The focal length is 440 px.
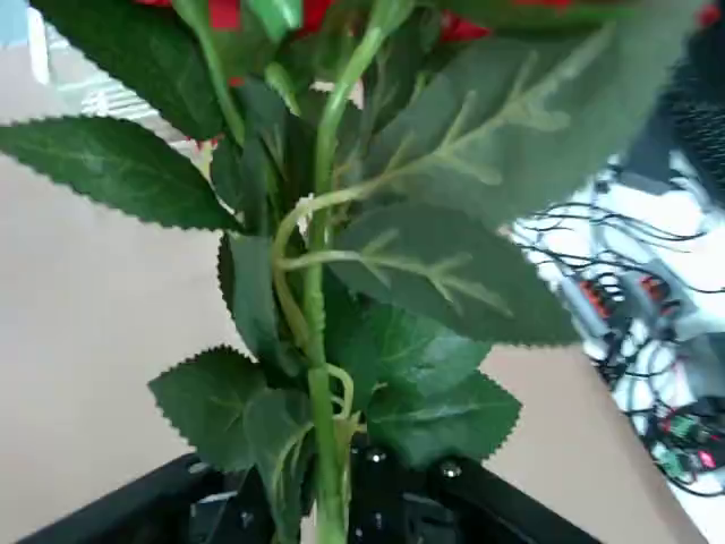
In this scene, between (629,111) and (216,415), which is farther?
(216,415)

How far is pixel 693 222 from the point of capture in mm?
695

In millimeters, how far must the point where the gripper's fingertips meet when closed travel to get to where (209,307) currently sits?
491

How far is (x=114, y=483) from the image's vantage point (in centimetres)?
50.4

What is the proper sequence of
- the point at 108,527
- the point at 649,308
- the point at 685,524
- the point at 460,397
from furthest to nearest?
the point at 649,308
the point at 685,524
the point at 460,397
the point at 108,527

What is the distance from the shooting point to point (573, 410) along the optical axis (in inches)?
22.76

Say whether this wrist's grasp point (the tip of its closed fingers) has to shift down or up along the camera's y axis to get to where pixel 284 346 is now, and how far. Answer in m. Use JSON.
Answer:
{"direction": "up", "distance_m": 0.036}

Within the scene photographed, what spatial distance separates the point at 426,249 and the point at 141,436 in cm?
56.6

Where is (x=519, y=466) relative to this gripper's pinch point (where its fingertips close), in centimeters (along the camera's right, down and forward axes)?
(20.1, 18.4, 38.8)

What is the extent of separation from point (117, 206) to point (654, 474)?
0.676 meters

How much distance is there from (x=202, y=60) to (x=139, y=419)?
55.7cm

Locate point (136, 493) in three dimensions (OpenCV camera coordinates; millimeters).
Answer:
(-50, 47, 95)

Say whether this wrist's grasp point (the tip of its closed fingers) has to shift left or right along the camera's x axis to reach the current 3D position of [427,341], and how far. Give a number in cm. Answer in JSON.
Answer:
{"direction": "right", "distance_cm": 2.4}

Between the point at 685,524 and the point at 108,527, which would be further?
the point at 685,524

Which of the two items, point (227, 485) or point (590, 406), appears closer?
point (227, 485)

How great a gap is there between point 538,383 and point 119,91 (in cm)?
69.6

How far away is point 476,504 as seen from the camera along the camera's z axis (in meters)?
0.091

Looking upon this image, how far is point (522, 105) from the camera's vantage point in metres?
0.068

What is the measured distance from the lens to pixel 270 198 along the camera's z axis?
0.282ft

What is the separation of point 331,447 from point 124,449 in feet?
1.739

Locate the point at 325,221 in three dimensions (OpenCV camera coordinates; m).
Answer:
(-0.008, -0.011, 0.088)

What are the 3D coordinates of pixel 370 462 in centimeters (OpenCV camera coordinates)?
(0.2, 4.5, 10.6)

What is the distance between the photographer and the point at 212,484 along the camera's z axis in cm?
9.9

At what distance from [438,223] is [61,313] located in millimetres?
660

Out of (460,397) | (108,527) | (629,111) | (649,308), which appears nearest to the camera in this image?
(629,111)

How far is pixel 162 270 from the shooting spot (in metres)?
0.620

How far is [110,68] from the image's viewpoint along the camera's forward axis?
0.079m
